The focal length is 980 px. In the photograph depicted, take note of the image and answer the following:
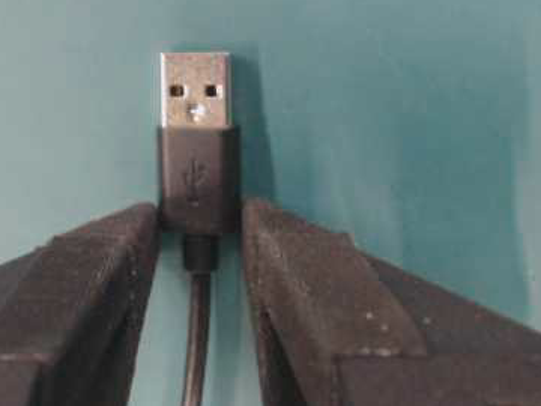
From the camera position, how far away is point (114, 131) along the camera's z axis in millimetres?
160

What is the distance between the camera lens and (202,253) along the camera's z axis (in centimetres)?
16.8

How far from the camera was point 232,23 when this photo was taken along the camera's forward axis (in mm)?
156

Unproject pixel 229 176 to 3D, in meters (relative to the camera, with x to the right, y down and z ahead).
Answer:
(-0.007, -0.004, 0.166)

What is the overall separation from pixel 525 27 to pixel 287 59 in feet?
0.121

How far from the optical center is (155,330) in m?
0.177

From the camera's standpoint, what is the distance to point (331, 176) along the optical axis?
0.160 metres

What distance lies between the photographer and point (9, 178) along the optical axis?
6.38 inches

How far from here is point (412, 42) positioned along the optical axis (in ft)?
0.510

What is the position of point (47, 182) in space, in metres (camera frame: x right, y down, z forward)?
(-0.037, -0.003, 0.162)

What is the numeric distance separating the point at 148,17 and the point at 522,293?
0.076 m

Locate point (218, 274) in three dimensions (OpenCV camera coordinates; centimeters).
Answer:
(-0.9, 1.3, 17.5)

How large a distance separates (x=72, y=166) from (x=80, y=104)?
10mm

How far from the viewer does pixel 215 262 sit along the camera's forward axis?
17.0 cm

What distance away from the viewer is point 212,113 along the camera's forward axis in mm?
166

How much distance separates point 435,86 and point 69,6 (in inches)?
2.35
